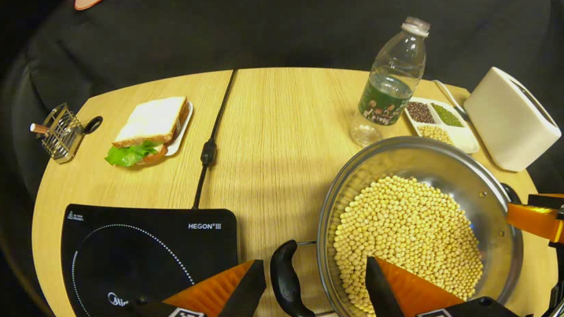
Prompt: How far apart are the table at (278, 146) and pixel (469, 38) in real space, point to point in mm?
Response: roughly 607 millimetres

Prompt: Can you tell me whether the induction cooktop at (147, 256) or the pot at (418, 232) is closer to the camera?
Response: the induction cooktop

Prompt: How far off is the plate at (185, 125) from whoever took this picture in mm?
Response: roughly 323 millimetres

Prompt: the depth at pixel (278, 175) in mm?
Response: roughly 278 millimetres

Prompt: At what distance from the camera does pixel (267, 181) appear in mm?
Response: roughly 273 millimetres

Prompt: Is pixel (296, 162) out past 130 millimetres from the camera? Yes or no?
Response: yes

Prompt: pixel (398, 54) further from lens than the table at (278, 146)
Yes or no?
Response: no

